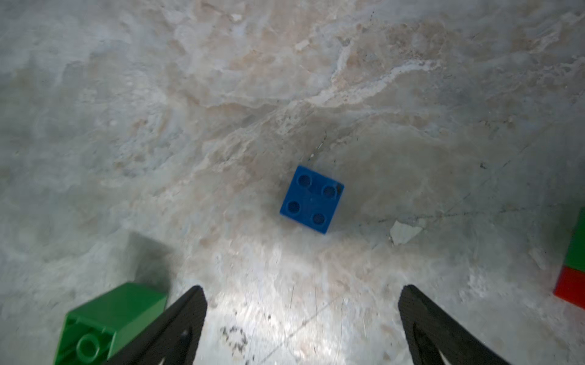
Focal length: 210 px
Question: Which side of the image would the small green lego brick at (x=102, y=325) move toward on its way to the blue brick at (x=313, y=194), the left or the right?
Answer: right

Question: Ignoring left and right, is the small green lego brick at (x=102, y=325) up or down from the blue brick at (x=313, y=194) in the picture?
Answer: down

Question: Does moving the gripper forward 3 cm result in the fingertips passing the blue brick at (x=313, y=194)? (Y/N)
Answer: N

